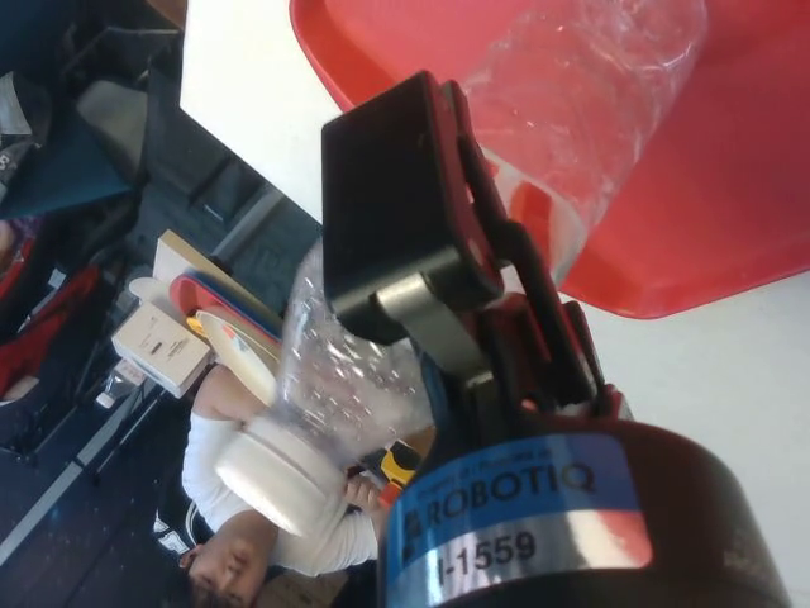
### For someone standing behind the camera and looking the same way, is the bottle at 570,95 to their right or left?
Right.

### Imagine showing someone this image flipped left-to-right; which object would they see farther left, the bottle at 570,95 or the white cap at 268,465?
The bottle.

